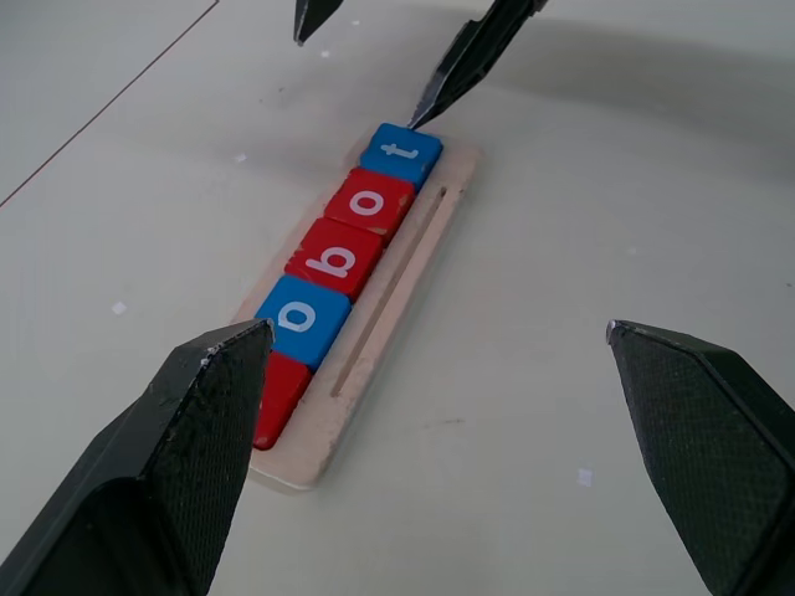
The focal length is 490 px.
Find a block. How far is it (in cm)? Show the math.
Position in the image: (307, 313)
Endpoints: (281, 352), (317, 285)
Size in the image = sqrt((317 - 281)**2 + (352 - 285)**2) = 76 px
True size ~ 2.9 cm
Depth = focal length * true size / size in the image = 490 * 2.9 / 76 = 18.7 cm
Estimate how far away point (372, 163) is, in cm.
21.8
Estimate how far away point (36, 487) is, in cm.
16.1
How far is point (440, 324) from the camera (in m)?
0.185
